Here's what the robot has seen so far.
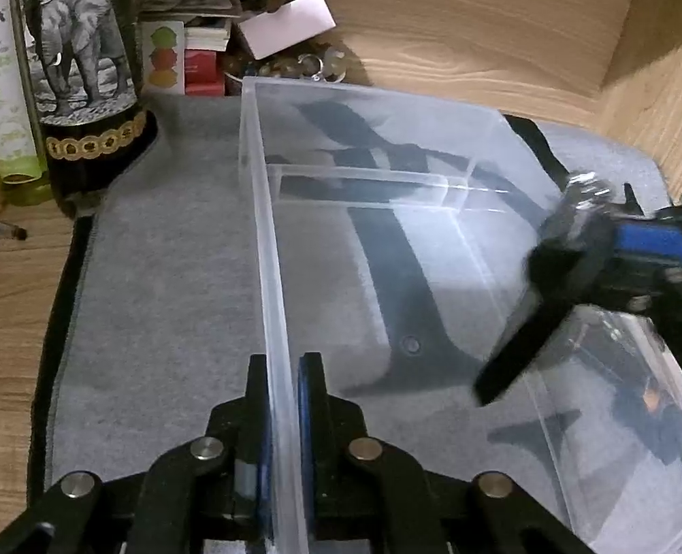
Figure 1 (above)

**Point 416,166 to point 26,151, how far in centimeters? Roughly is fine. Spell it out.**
Twenty-five centimetres

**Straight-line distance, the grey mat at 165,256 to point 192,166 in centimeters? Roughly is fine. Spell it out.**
Seven centimetres

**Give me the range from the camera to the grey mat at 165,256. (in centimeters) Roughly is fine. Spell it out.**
Twenty-one centimetres

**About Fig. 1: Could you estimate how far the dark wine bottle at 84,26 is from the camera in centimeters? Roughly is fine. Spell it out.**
Fourteen centimetres

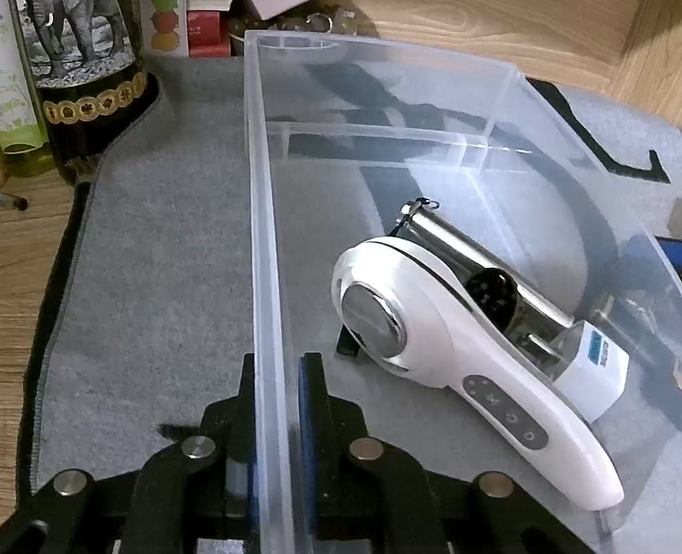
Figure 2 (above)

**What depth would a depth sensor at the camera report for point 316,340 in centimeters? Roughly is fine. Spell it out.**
Seventeen centimetres

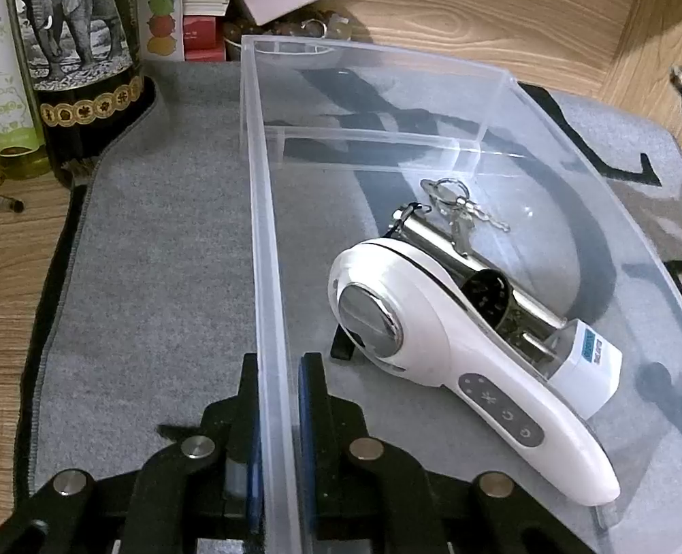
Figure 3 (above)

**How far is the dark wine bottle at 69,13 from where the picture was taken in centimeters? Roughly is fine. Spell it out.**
Thirteen centimetres

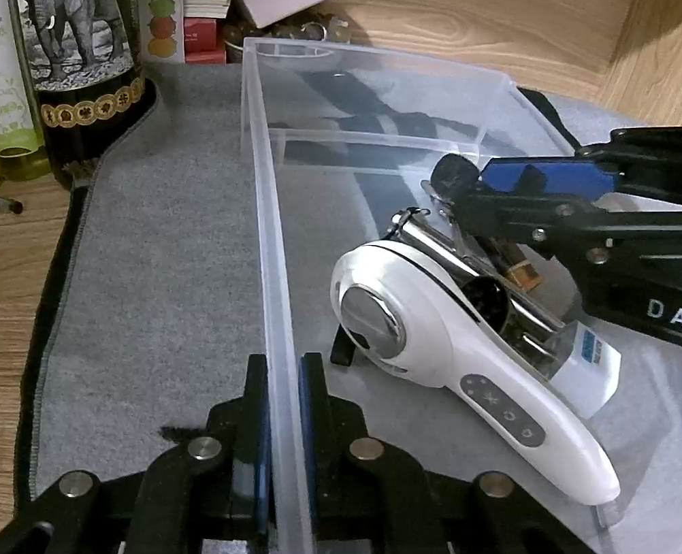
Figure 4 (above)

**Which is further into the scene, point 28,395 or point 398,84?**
Point 398,84

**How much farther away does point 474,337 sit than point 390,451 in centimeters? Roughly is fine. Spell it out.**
Six centimetres

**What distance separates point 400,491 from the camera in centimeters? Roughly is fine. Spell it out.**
Seven centimetres

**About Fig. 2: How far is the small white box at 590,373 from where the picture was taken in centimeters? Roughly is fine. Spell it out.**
Fourteen centimetres

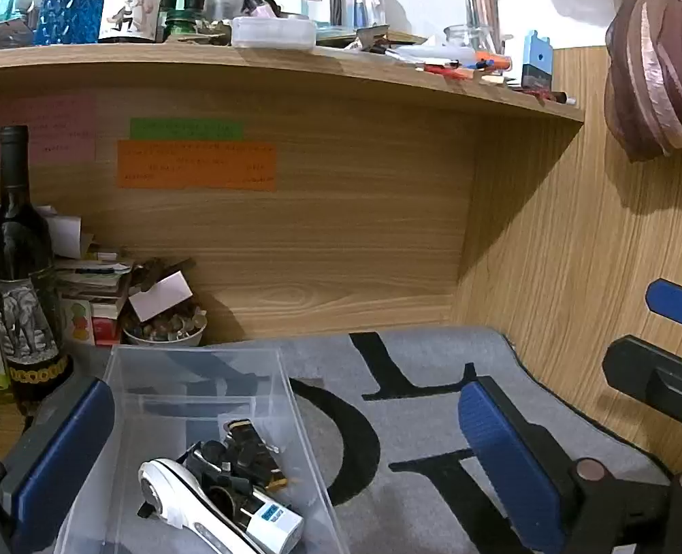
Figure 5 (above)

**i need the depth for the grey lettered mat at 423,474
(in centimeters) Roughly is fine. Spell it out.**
Thirty-six centimetres

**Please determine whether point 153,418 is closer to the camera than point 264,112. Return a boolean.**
True

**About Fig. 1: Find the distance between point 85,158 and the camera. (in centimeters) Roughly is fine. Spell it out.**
Nineteen centimetres

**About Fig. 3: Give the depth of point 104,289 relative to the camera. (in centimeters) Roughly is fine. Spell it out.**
Seventeen centimetres

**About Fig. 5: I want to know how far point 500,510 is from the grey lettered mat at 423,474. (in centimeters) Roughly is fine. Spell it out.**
Eight centimetres

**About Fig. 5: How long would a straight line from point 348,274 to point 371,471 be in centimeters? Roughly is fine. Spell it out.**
Thirty-two centimetres

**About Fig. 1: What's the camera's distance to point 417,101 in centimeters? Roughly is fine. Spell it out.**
Twenty-three centimetres

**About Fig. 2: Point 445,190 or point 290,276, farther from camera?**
Point 445,190

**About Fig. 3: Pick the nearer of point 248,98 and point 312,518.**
Point 312,518

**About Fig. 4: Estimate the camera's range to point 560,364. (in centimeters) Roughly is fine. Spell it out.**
Fifteen centimetres

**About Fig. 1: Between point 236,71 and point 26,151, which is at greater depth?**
Point 236,71

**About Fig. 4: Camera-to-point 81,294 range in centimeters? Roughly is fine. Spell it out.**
Sixteen centimetres

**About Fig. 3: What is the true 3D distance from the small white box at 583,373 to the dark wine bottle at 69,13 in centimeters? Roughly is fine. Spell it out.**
Twenty-seven centimetres

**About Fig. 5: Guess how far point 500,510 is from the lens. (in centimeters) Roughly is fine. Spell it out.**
Thirty-one centimetres

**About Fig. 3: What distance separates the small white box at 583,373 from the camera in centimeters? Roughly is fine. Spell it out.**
Fourteen centimetres

